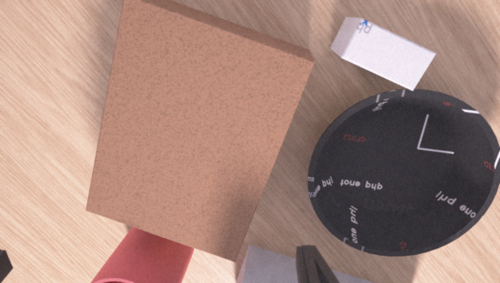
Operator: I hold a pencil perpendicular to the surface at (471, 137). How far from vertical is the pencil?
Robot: ~61°
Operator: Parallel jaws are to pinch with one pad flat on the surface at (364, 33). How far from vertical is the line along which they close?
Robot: ~0°
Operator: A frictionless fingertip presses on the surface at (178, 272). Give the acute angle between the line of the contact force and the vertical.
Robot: ~90°
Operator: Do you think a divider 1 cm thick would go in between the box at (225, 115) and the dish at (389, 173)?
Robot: yes
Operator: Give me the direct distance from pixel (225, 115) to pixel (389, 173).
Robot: ~13 cm
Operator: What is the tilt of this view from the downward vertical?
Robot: ~21°
